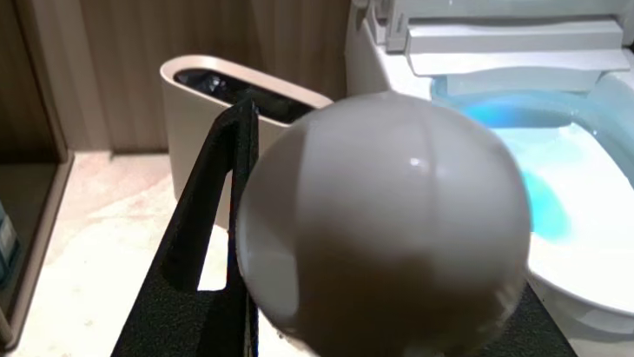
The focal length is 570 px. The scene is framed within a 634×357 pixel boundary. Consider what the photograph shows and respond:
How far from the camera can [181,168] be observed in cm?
104.6

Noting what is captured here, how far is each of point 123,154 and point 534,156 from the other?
823 mm

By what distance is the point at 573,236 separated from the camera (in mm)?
840

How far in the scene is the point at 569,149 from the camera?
2.934 ft

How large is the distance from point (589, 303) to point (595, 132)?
41.4 centimetres

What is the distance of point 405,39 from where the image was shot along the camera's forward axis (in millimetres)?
801

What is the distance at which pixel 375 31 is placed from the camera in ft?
2.73

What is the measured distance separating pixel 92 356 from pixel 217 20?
2.057ft

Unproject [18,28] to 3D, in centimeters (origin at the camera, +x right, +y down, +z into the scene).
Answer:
(-54.8, -27.6, 97.1)

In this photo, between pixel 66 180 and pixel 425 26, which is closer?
pixel 425 26

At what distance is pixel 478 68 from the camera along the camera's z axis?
79.7 centimetres

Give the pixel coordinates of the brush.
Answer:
(386, 234)

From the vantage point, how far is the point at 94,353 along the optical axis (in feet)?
2.90

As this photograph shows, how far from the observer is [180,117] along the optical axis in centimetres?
94.5

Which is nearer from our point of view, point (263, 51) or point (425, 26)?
point (425, 26)

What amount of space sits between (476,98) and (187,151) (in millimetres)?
495

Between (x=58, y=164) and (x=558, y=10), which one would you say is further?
(x=58, y=164)

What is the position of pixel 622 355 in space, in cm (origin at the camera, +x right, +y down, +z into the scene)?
(32.0, 18.6, 63.3)
